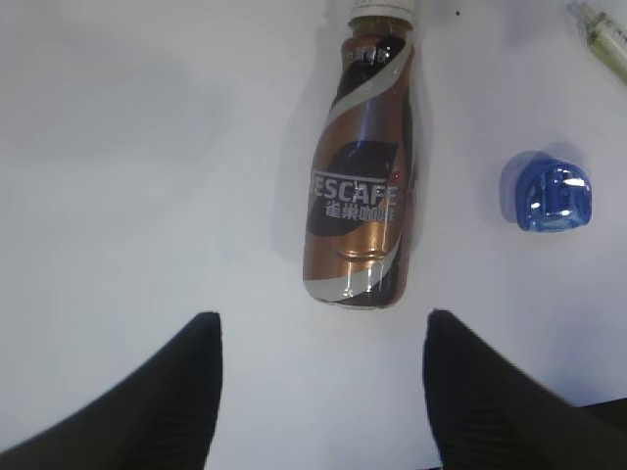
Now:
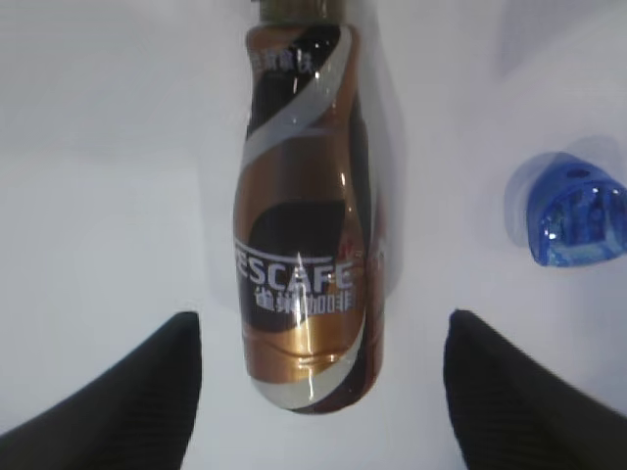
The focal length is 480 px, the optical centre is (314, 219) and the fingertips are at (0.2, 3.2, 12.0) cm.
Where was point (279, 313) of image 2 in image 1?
[343, 219]
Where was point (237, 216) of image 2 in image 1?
[318, 158]
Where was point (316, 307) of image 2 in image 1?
[370, 216]
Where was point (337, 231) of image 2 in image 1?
[391, 163]
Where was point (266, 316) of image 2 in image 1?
[331, 225]
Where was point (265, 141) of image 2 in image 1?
[348, 104]
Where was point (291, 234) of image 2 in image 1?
[360, 161]
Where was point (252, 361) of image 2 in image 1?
[309, 267]
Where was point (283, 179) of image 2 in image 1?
[358, 126]
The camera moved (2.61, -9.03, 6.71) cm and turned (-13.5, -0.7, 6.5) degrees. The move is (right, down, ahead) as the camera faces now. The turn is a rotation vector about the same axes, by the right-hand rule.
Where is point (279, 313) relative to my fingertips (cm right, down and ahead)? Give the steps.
Match in image 1: (343, 219)
Lens distortion: small
Corrected for the turn = (343, 219) rotated by (13.5, 0.7, -6.5) degrees = (343, 100)
Disparity in y = 100 - 313 = -213 px
Pixels from centre = 100 - 219 = -119 px
Depth = (focal length · move down - pixels from centre · move ahead) / disparity = (480 · (-9.03) - (-119) · 6.71) / (-213) = (-4334.4 - (-798.49)) / (-213) = -3535.91 / (-213) = 16.6 cm
Right of the camera = (x - centre x) · depth / focal length = (279 - 314) · 16.6 / 480 = -1.2 cm
Down from the camera = (y - centre y) · depth / focal length = (313 - 219) · 16.6 / 480 = 3.3 cm
From the fingertips = (right, down, depth) - fingertips = (-1.2, 3.3, 16.6) - (0.2, 3.2, 12.0) = (-1.4, 0.1, 4.6) cm
Between the fingers? no
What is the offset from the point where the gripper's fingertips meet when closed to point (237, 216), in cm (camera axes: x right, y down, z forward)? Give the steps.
Match in image 1: (318, 158)
Lens distortion: small
Corrected for the turn = (318, 158) rotated by (13.5, 0.7, -6.5) degrees = (310, 37)
Disparity in y = 37 - 216 = -179 px
Pixels from centre = 37 - 219 = -182 px
Depth = (focal length · move down - pixels from centre · move ahead) / disparity = (480 · (-9.03) - (-182) · 6.71) / (-179) = (-4334.4 - (-1221.22)) / (-179) = -3113.18 / (-179) = 17.4 cm
Right of the camera = (x - centre x) · depth / focal length = (237 - 314) · 17.4 / 480 = -2.8 cm
Down from the camera = (y - centre y) · depth / focal length = (216 - 219) · 17.4 / 480 = -0.1 cm
From the fingertips = (right, down, depth) - fingertips = (-2.8, -0.1, 17.4) - (0.2, 3.2, 12.0) = (-3.0, -3.3, 5.4) cm
Between the fingers? no
